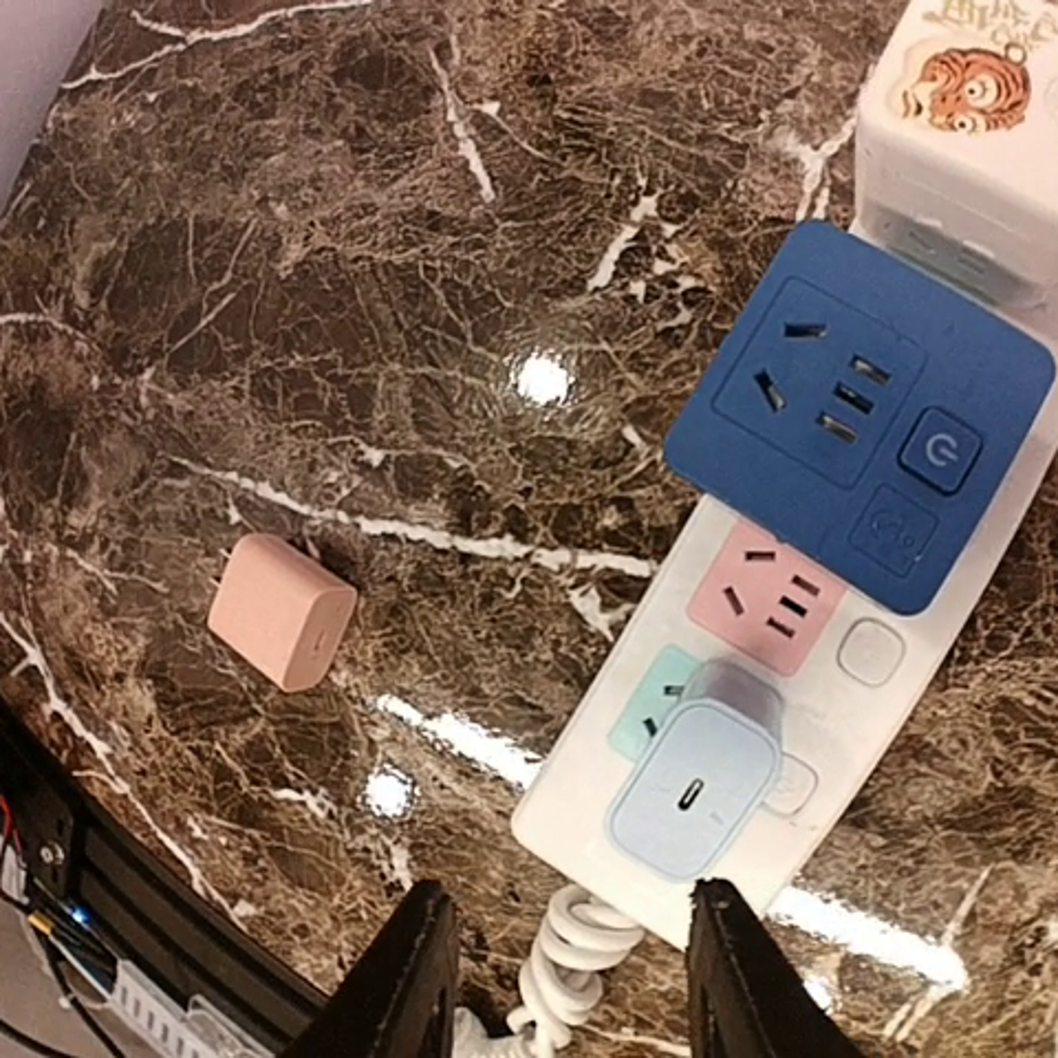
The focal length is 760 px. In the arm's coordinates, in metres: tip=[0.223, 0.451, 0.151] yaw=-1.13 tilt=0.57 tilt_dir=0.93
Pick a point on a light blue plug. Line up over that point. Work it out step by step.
Light blue plug: pixel (708, 770)
Going straight down, the gripper lands at: (665, 786)
Error right in the picture ≈ 0.009 m
Error up in the picture ≈ 0.005 m
Picture right, in the arm's axes = (cos(yaw), sin(yaw)) = (cos(-1.13), sin(-1.13)) = (0.427, -0.904)
Picture up, in the arm's axes = (-sin(yaw), cos(yaw)) = (0.904, 0.427)
Move = error right · picture right + error up · picture up = 0.009 · (0.427, -0.904) + 0.005 · (0.904, 0.427) = (0.008, -0.006) m
Target = tip + move = (0.223, 0.451) + (0.008, -0.006) = (0.231, 0.445) m
Length of the move = √(0.008² + (-0.006)²) = 0.010 m
Lined up already (within 0.02 m)? 0.010 < 0.02, so yes
